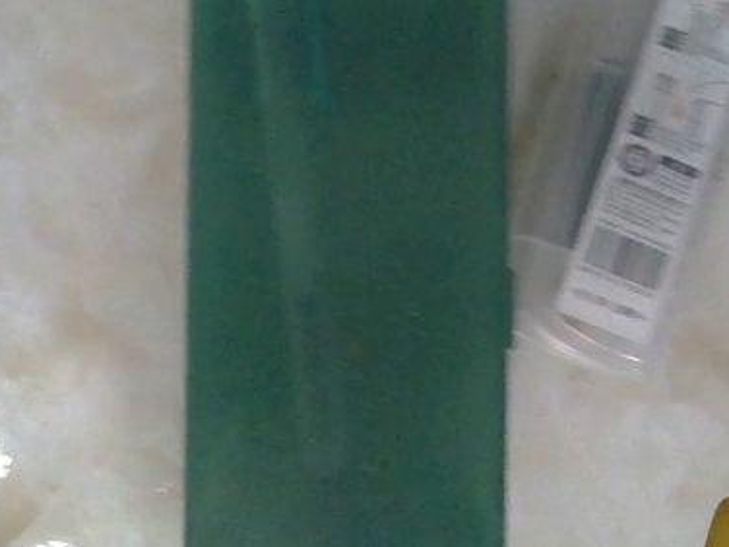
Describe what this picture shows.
A long green object lies on a pale, marbled surface, with a clear package bearing a white printed label to its right and a bit of something yellow in the bottom right corner.

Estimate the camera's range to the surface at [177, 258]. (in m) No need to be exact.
about 0.18 m

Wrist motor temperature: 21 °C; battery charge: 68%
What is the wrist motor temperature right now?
The wrist motor temperature is 21 °C.

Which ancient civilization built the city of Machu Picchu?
The Inca

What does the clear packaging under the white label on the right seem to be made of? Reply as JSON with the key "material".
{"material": "plastic"}

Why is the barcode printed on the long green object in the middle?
The barcode is actually on the white label at the right, not on the green object.

